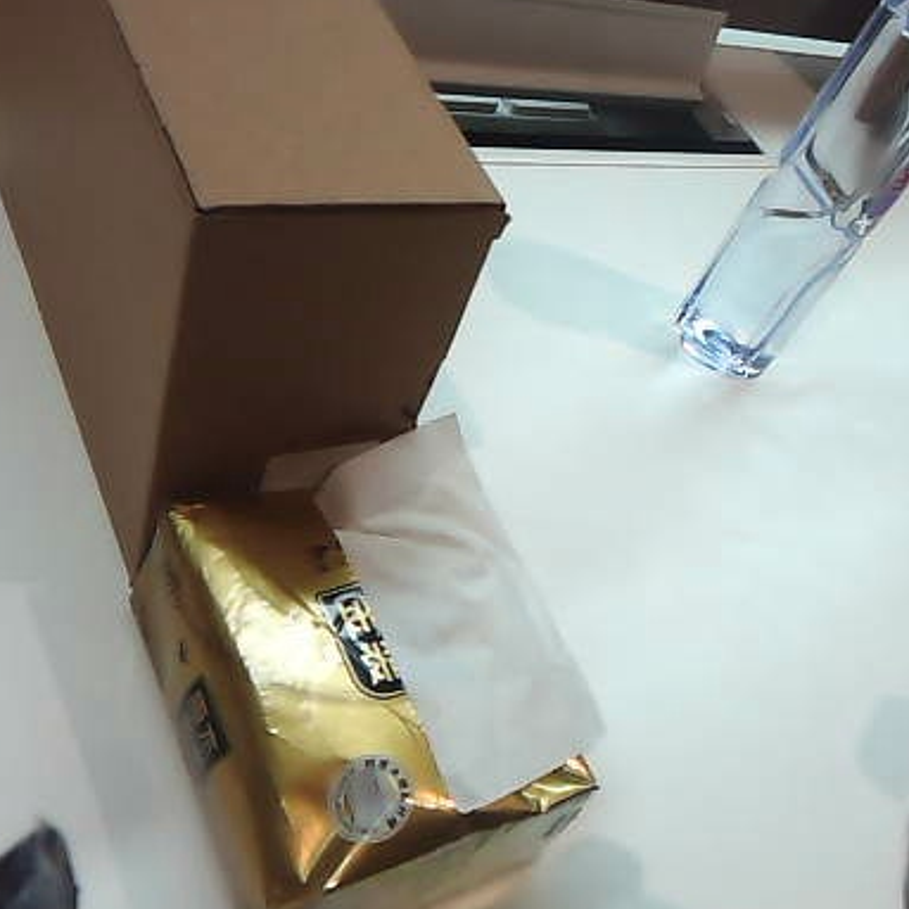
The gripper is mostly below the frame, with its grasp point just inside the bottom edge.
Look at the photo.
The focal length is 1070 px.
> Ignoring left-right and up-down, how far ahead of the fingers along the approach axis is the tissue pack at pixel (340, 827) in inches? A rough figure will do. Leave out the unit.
6
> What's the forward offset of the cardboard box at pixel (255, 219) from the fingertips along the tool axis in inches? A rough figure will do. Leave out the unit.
8
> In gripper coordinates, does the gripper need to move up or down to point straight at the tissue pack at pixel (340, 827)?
down
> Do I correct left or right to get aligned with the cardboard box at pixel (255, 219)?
left
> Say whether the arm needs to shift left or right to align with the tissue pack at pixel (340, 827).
left
